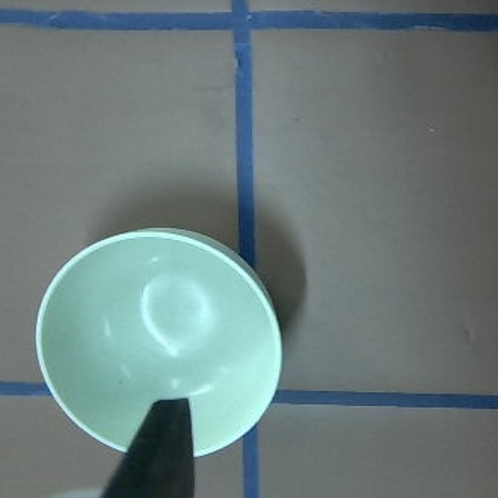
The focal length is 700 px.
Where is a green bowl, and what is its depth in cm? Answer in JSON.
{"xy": [156, 314], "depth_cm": 43.4}
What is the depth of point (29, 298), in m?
0.44
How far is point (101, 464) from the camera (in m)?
0.47
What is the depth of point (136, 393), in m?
0.43
